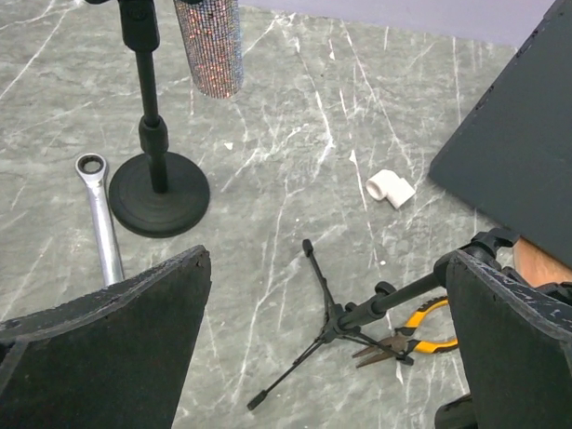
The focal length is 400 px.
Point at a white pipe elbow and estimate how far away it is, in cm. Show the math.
Position in the image: (388, 186)
Edge pixels: (375, 174), (403, 203)
Apparent span = sqrt((403 - 375)^2 + (203 - 174)^2) = 40 px
Physical span ≈ 5.6 cm
Distance from the camera = focal length * physical span / apparent span = 400 * 5.6 / 40 = 56.0 cm
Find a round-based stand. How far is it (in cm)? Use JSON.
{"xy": [158, 215], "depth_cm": 45.5}
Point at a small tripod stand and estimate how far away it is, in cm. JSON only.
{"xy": [339, 322], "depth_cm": 41.5}
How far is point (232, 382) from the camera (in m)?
0.426
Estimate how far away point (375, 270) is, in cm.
53.5
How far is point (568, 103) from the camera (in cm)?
49.5
